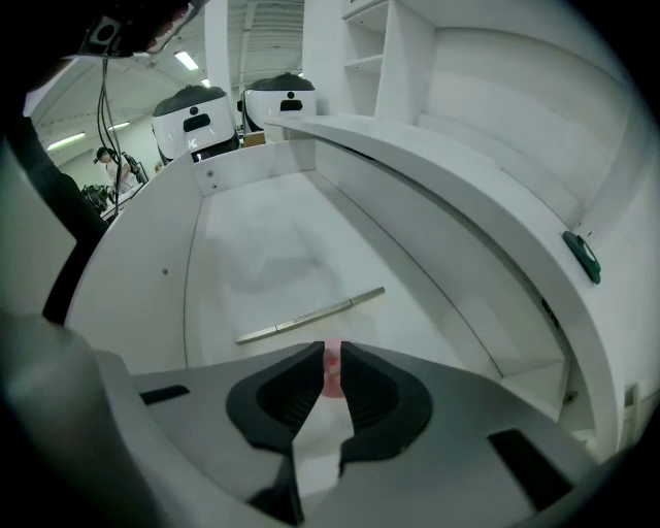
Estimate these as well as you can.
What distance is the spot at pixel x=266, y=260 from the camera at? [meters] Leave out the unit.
0.186
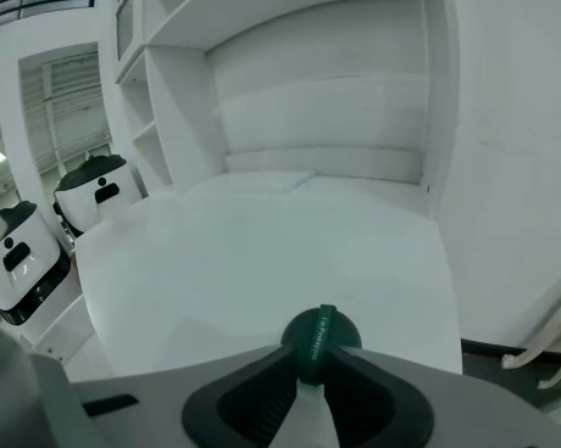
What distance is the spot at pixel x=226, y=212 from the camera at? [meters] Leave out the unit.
0.368
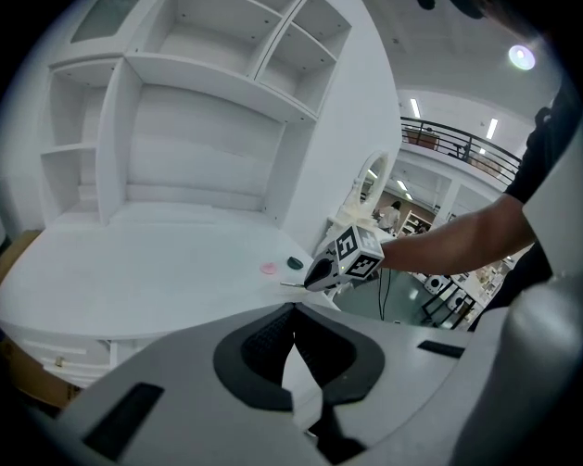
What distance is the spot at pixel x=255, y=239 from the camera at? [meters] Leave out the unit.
0.513
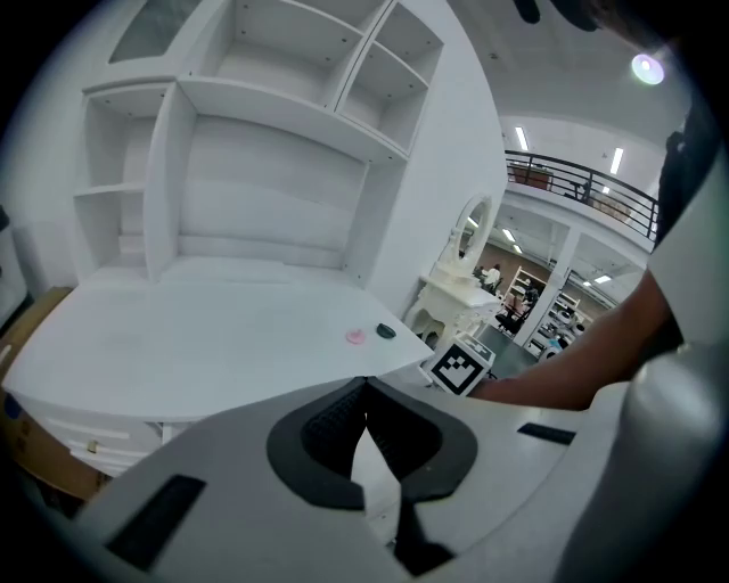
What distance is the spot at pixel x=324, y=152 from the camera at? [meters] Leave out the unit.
0.553
